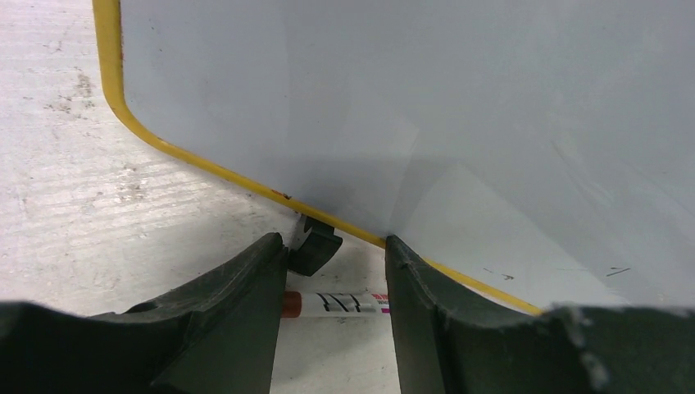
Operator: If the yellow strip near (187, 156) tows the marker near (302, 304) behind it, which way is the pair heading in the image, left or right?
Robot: left
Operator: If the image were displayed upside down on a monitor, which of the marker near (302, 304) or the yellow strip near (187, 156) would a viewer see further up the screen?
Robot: the marker
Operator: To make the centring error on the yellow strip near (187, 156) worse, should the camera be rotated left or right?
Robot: right
